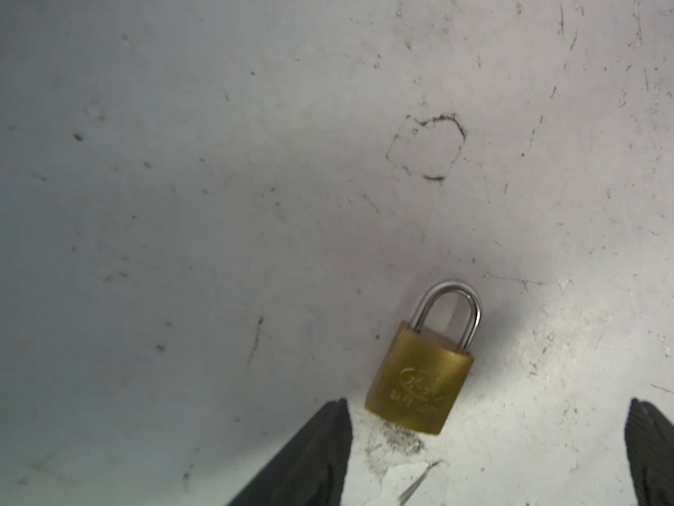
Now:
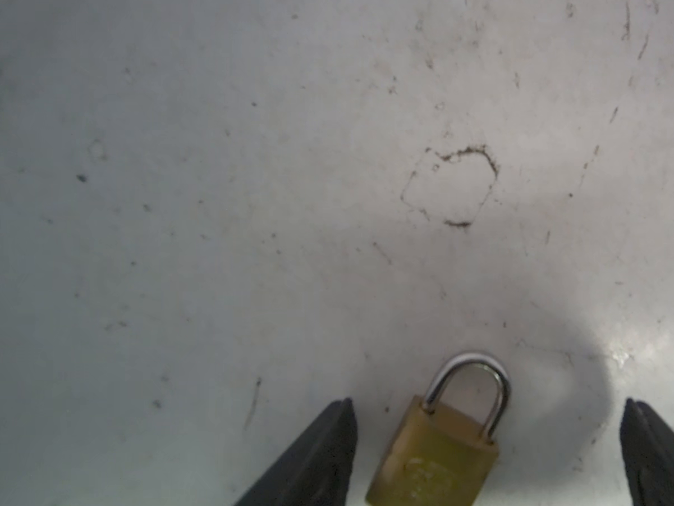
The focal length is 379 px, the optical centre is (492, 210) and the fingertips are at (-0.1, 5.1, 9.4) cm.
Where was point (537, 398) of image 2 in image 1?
[500, 318]
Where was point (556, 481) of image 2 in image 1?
[517, 384]
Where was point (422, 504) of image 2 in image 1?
[414, 404]
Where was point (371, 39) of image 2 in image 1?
[358, 22]
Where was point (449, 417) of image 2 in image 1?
[433, 335]
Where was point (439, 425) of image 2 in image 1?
[425, 340]
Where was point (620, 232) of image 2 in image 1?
[560, 184]
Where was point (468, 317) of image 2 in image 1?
[444, 255]
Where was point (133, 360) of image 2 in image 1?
[134, 308]
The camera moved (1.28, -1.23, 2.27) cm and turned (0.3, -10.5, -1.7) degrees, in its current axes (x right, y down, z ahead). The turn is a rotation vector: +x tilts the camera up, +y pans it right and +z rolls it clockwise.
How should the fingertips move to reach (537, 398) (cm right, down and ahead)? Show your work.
In image 1: (500, 318)
Lens distortion: small
Corrected for the turn = (500, 318) rotated by (-0.3, 10.5, 1.7) degrees = (567, 324)
Shift in y = 324 - 398 = -74 px
Pixels from centre = 324 - 210 = 114 px
Depth = (focal length * move down - pixels from centre * move ahead) / shift = (379 * (-1.23) - 114 * 2.27) / (-74) = (-466.17 - 258.78) / (-74) = -724.95 / (-74) = 9.8 cm
Right of the camera: about 1.1 cm
Down from the camera: about 4.6 cm
Offset = (right, down, depth) - fingertips = (1.1, 4.6, 9.8) - (-0.1, 5.1, 9.4) = (1.2, -0.5, 0.4) cm
Between the fingers? maybe
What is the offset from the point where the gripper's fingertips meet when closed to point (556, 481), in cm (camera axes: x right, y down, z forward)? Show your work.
In image 1: (517, 384)
Lens distortion: small
Corrected for the turn = (517, 384) rotated by (-0.3, 10.5, 1.7) degrees = (583, 393)
Shift in y = 393 - 481 = -88 px
Pixels from centre = 393 - 210 = 183 px
Depth = (focal length * move down - pixels from centre * move ahead) / shift = (379 * (-1.23) - 183 * 2.27) / (-88) = (-466.17 - 415.41) / (-88) = -881.58 / (-88) = 10.0 cm
Right of the camera: about 1.7 cm
Down from the camera: about 6.7 cm
Offset = (right, down, depth) - fingertips = (1.7, 6.7, 10.0) - (-0.1, 5.1, 9.4) = (1.8, 1.6, 0.6) cm
Between the fingers? maybe
